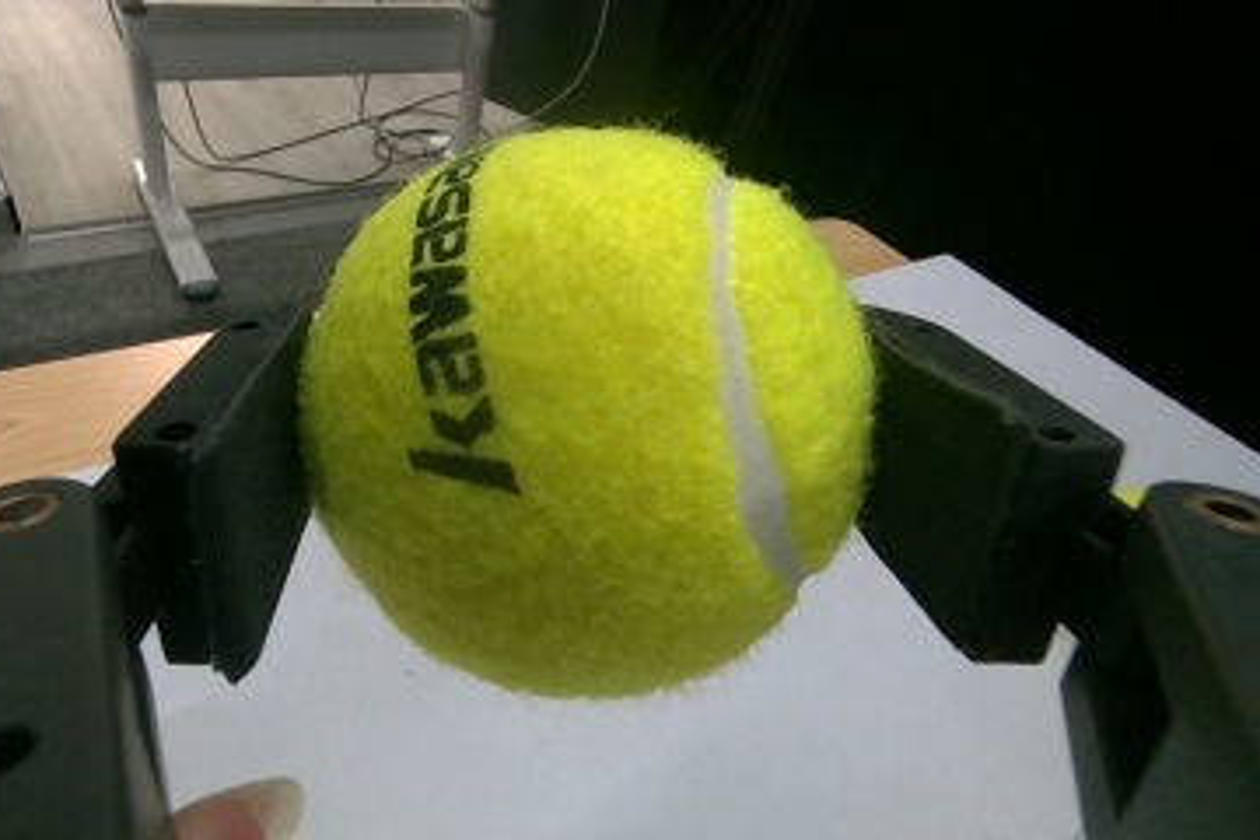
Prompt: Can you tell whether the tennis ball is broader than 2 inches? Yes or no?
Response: Yes.

